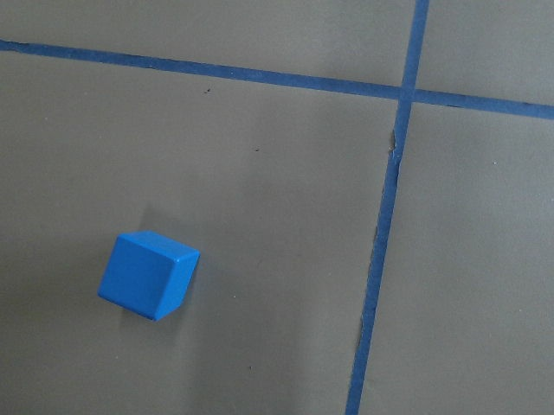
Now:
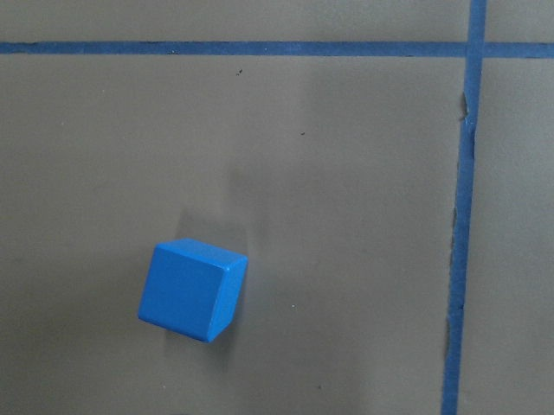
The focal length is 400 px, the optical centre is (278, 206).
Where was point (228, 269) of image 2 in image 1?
[178, 261]
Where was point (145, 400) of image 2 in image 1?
[100, 368]
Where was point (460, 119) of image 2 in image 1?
[389, 152]
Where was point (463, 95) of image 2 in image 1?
[393, 132]
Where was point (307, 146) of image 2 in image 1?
[259, 161]
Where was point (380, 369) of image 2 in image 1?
[302, 356]
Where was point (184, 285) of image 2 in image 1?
[139, 272]
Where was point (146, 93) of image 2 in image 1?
[124, 100]
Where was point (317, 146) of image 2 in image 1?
[267, 162]
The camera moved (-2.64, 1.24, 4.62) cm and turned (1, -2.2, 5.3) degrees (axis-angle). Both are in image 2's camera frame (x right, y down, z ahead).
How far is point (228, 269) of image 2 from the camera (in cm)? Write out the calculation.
In image 1: (178, 261)
Lens distortion: small
Corrected for the turn = (178, 261) rotated by (-1, 2.2, -5.3) degrees = (200, 276)
Disparity in x = 200 − 228 = -28 px
Pixels from centre = 200 − 278 = -78 px
Depth = (focal length × move right − pixels from centre × move ahead) ÷ disparity = (400 × (-2.64) − (-78) × 4.62) ÷ (-28) = (-1056 − (-360.36)) ÷ (-28) = -695.64 ÷ (-28) = 24.8 cm
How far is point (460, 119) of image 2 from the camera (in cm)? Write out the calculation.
In image 1: (389, 152)
Lens distortion: small
Corrected for the turn = (389, 152) rotated by (-1, 2.2, -5.3) degrees = (400, 148)
Disparity in x = 400 − 460 = -60 px
Pixels from centre = 400 − 278 = 122 px
Depth = (focal length × move right − pixels from centre × move ahead) ÷ disparity = (400 × (-2.64) − 122 × 4.62) ÷ (-60) = (-1056 − 563.64) ÷ (-60) = -1619.64 ÷ (-60) = 27.0 cm
